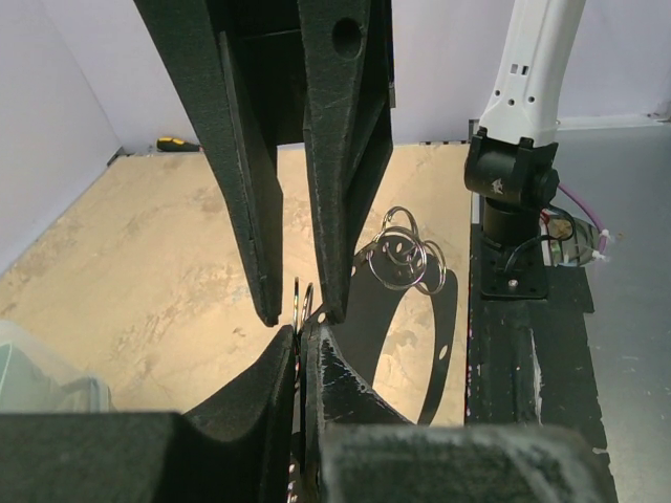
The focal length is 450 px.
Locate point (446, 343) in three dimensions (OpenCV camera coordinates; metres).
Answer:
(0.117, 0.097, 0.475)

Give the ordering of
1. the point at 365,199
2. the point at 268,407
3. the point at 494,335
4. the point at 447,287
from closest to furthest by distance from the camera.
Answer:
the point at 268,407 < the point at 365,199 < the point at 494,335 < the point at 447,287

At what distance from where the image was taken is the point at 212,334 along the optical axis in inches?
21.05

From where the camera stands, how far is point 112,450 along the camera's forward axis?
0.032 meters

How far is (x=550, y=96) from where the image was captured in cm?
41.8

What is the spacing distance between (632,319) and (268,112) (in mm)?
453

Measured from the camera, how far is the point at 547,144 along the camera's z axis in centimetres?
43.4

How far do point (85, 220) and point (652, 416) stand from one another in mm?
833

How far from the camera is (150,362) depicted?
521 mm

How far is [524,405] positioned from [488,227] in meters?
0.204

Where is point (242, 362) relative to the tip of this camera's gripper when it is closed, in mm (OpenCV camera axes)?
(-94, 97, 349)

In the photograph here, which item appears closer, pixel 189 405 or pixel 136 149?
pixel 189 405

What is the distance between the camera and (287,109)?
0.157m

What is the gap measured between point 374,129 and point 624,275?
45.1 centimetres

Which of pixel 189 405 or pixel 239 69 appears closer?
pixel 239 69

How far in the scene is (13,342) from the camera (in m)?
0.309

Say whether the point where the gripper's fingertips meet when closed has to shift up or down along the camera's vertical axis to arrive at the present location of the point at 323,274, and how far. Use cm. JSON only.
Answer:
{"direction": "up", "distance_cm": 1.9}

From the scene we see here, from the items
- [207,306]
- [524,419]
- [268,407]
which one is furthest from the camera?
[207,306]

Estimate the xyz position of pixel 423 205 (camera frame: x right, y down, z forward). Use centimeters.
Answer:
(12.5, -6.5, 64.7)

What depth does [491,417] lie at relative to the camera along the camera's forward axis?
0.406m

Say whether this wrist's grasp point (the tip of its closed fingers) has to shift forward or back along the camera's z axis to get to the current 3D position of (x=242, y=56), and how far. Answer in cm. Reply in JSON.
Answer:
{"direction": "back", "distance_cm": 1.8}

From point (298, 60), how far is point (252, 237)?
6.0 centimetres

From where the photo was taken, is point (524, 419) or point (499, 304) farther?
point (499, 304)

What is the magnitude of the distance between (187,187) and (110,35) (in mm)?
319

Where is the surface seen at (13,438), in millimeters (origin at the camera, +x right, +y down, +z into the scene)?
(-24, 14, 33)

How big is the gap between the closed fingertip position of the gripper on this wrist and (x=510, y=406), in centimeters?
33.3

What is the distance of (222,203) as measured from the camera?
2.419 ft
